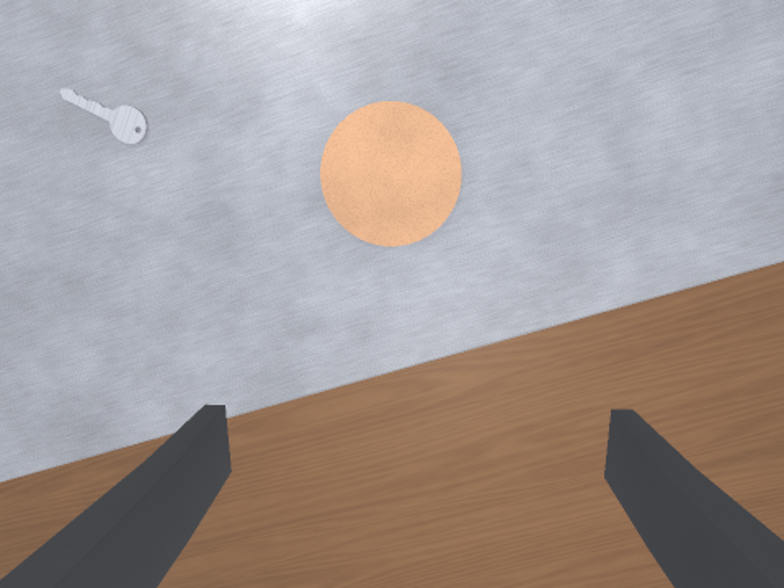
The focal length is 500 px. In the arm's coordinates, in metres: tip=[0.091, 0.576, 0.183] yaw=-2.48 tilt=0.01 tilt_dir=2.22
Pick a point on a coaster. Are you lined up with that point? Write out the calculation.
Coaster: at (391, 173)
Spot straight below the gripper: (416, 283)
Offset right in the image ≈ -0.015 m
Offset up in the image ≈ 0.073 m
Image right, in the arm's axes = (cos(yaw), sin(yaw)) = (cos(-2.48), sin(-2.48)) = (-0.789, -0.614)
Image up, in the arm's axes = (-sin(yaw), cos(yaw)) = (0.614, -0.789)
Move = offset right × image right + offset up × image up = -0.015 × (-0.789, -0.614) + 0.073 × (0.614, -0.789) = (0.057, -0.048) m
Target = tip + move = (0.091, 0.576) + (0.057, -0.048) = (0.148, 0.528) m
Distance to move = √(0.057² + (-0.048)²) = 0.075 m
Lined up (within 0.02 m)? 0.075 ≥ 0.02, so no
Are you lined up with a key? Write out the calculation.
Key: at (118, 118)
Spot straight below the gripper: (416, 283)
Offset right in the image ≈ -0.185 m
Offset up in the image ≈ 0.107 m
Image right, in the arm's axes = (cos(yaw), sin(yaw)) = (cos(-2.48), sin(-2.48)) = (-0.789, -0.614)
Image up, in the arm's axes = (-sin(yaw), cos(yaw)) = (0.614, -0.789)
Move = offset right × image right + offset up × image up = -0.185 × (-0.789, -0.614) + 0.107 × (0.614, -0.789) = (0.212, 0.029) m
Target = tip + move = (0.091, 0.576) + (0.212, 0.029) = (0.303, 0.605) m
Distance to move = √(0.212² + 0.029²) = 0.214 m
Lined up (within 0.02 m)? 0.214 ≥ 0.02, so no
